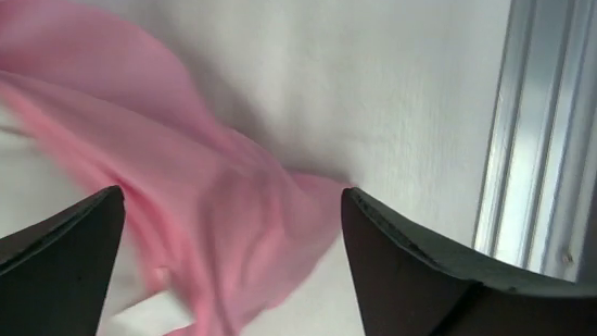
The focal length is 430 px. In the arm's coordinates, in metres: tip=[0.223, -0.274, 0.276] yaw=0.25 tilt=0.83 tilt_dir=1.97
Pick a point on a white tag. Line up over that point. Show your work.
White tag: at (132, 332)
Spot straight below the gripper: (287, 146)
Gap right in the image ≈ -0.070 m
Gap up in the image ≈ -0.091 m
Image right, in the arm's axes = (cos(yaw), sin(yaw)) = (cos(0.25), sin(0.25)) = (0.969, 0.247)
Image up, in the arm's axes = (-sin(yaw), cos(yaw)) = (-0.247, 0.969)
Move = gap right × image right + gap up × image up = -0.070 × (0.969, 0.247) + (-0.091) × (-0.247, 0.969) = (-0.045, -0.105) m
New position = tip + move = (0.223, -0.274) + (-0.045, -0.105) = (0.178, -0.379) m
Distance to move = √((-0.045)² + (-0.105)²) = 0.114 m
Lined up before the move (within 0.02 m)? 0.114 ≥ 0.02, so no
